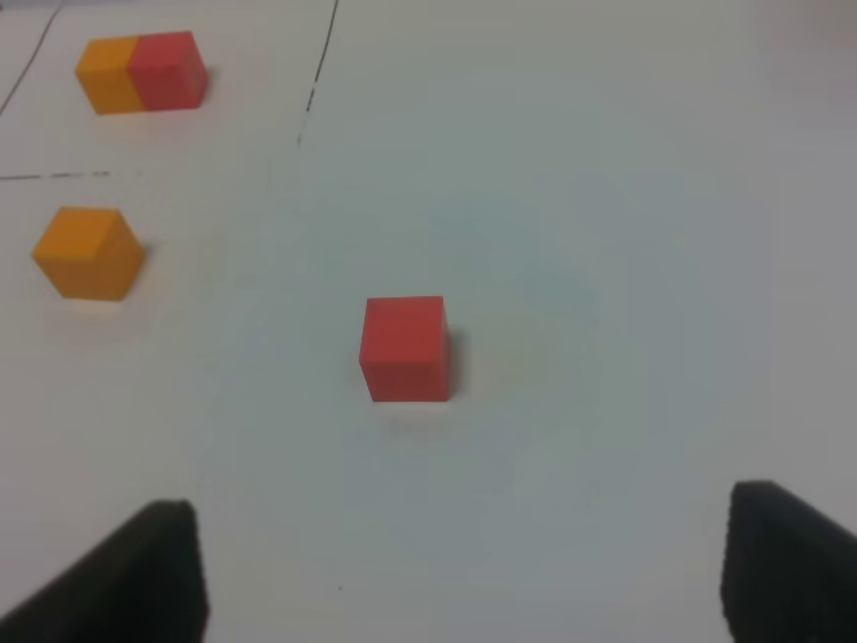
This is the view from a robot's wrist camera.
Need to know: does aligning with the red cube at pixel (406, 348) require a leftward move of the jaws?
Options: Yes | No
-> Yes
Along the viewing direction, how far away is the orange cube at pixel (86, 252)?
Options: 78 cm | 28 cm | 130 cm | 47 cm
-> 47 cm
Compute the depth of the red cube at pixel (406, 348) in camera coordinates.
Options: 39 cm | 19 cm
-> 39 cm
